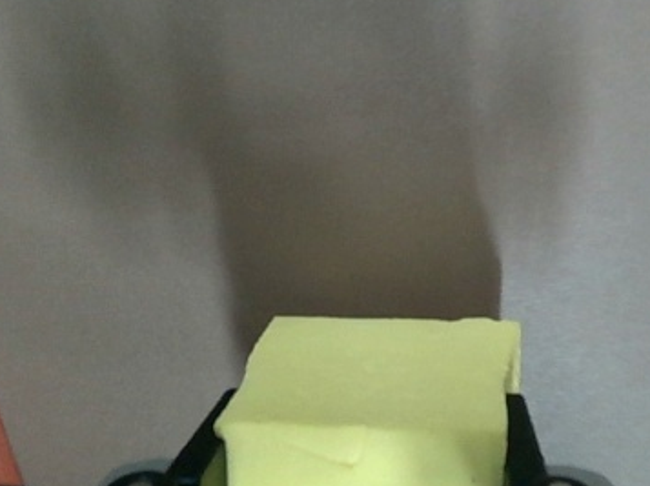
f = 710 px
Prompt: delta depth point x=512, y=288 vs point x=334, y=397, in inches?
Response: 1.4 inches.

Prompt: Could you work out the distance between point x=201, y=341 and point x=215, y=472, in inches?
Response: 2.9 inches

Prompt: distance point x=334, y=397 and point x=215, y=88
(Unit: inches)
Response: 3.3 inches

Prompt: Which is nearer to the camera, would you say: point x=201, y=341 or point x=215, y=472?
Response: Point x=215, y=472 is closer.

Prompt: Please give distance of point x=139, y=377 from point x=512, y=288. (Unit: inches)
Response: I'd say 4.4 inches.

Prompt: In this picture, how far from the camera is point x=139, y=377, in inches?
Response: Depth: 8.5 inches.

